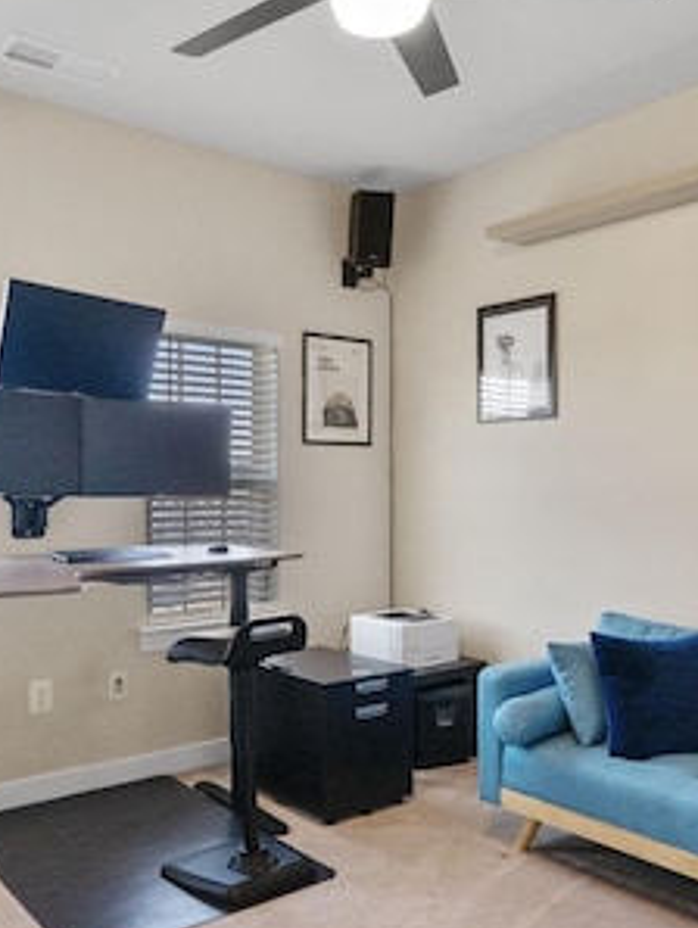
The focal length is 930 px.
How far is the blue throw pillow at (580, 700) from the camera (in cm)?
315.8
